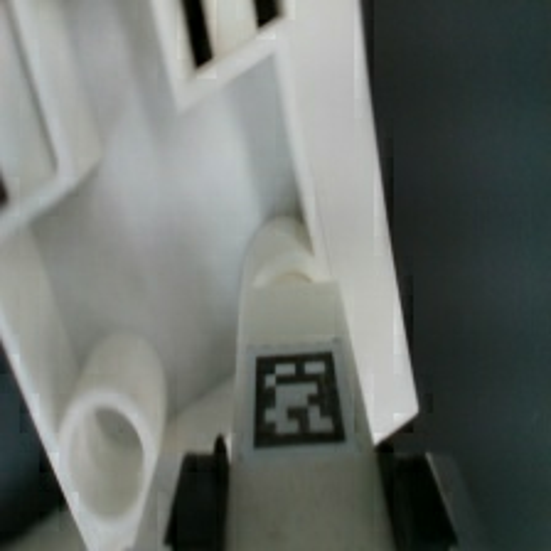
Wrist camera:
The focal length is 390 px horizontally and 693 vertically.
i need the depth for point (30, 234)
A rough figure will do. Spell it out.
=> Fifteen centimetres
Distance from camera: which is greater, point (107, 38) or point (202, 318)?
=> Point (202, 318)
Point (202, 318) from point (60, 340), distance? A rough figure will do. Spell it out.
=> Five centimetres
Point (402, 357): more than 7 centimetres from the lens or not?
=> Yes
